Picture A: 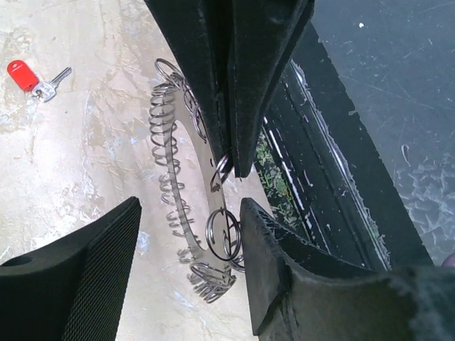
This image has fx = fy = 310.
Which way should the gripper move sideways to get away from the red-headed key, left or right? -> right
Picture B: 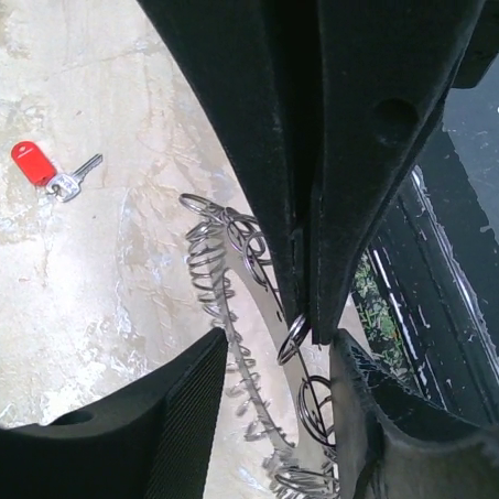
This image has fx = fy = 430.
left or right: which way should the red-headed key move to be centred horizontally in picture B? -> right
